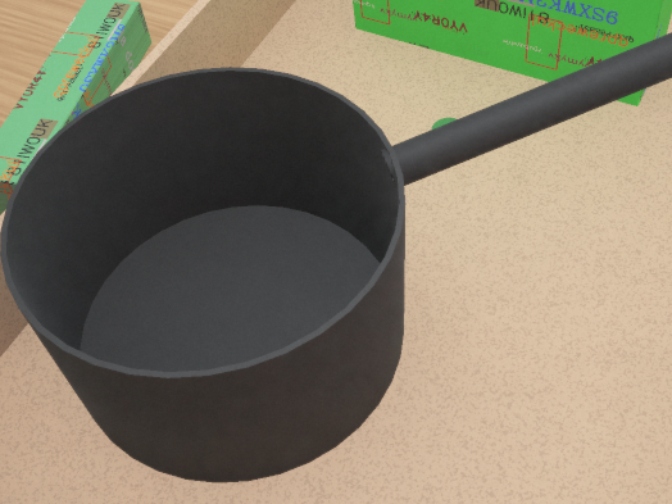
| more remote of the pot at (248, 253) and the point at (243, 33) | The point at (243, 33) |
| more remote of the point at (209, 445) and the point at (314, 48) | The point at (314, 48) |
| more remote of the box at (63, 91) and the point at (78, 407) | The box at (63, 91) |
